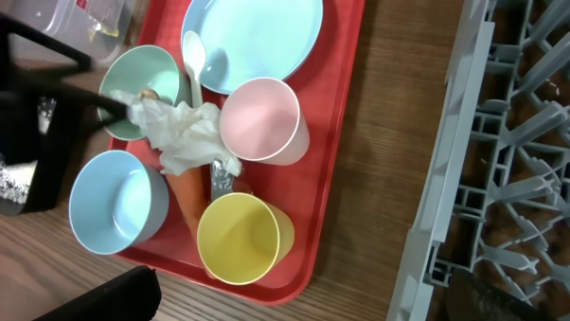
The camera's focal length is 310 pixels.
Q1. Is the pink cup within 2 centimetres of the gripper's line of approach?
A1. No.

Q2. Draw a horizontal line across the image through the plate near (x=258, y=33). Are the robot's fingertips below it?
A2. Yes.

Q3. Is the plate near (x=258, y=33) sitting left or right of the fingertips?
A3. Left.

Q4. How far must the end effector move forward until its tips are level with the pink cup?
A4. About 24.0 centimetres.

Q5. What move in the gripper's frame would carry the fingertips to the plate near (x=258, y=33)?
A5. Left by 5.5 centimetres, then up by 6.7 centimetres, then forward by 34.7 centimetres.

